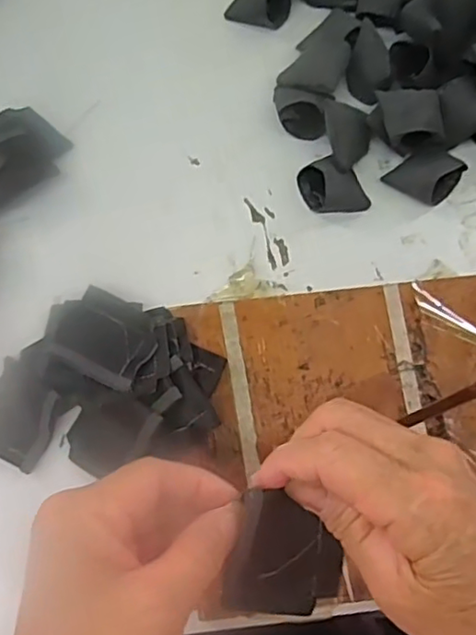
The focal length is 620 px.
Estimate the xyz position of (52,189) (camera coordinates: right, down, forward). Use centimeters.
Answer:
(-12.1, -8.3, 40.2)

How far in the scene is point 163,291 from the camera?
0.39m

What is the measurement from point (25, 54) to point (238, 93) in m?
0.15

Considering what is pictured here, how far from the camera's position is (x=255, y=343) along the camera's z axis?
37.4 centimetres

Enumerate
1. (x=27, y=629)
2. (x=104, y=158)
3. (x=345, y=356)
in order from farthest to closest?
(x=104, y=158)
(x=345, y=356)
(x=27, y=629)

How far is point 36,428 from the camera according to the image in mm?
352

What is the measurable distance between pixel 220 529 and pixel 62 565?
0.06 metres

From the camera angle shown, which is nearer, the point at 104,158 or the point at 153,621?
the point at 153,621

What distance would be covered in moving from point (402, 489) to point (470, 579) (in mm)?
36

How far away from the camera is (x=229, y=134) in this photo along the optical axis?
1.403 ft

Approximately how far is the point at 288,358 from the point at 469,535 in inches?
7.08

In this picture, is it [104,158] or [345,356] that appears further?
[104,158]

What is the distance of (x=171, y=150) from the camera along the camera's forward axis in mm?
422

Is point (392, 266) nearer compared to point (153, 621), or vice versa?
point (153, 621)

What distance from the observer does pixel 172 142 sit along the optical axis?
0.42 meters

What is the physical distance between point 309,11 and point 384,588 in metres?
0.39

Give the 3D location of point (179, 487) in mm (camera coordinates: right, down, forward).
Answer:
(-23, 65, 233)

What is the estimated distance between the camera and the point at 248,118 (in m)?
0.43

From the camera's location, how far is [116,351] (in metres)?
0.35

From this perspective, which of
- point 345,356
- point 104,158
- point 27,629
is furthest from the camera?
point 104,158

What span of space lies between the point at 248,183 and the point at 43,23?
0.631ft

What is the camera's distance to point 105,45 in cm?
44.5

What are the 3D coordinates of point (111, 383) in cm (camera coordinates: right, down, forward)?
(-7.2, 3.8, 34.6)
